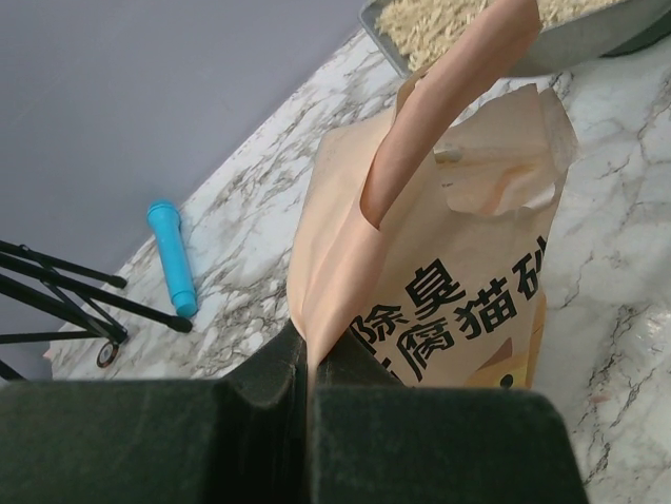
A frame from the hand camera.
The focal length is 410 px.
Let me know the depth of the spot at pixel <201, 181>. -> Looks like 70.7 centimetres.
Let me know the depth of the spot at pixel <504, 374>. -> Looks like 20.2 centimetres.
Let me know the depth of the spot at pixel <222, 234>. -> Looks like 59.0 centimetres.
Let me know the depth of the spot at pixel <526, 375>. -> Looks like 21.3 centimetres.
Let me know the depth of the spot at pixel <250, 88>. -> Looks like 67.8 centimetres.
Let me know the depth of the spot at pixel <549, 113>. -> Looks like 19.9 centimetres.
